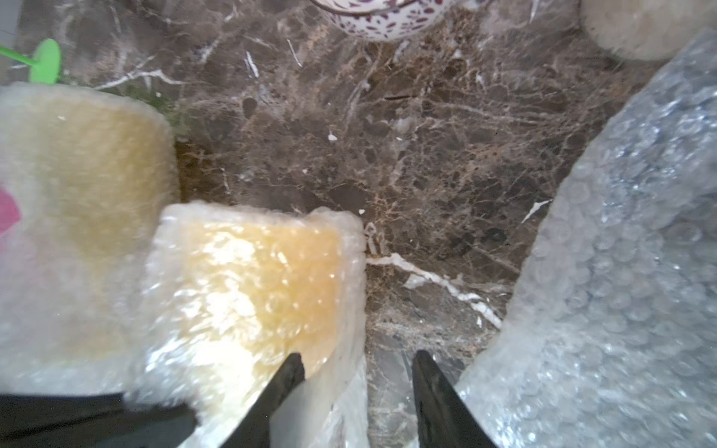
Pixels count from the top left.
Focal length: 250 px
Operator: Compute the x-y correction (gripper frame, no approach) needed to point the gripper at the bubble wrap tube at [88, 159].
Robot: 18.6 centimetres to the left / 4.7 centimetres up
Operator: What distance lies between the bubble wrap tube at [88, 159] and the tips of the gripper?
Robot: 22.0 centimetres
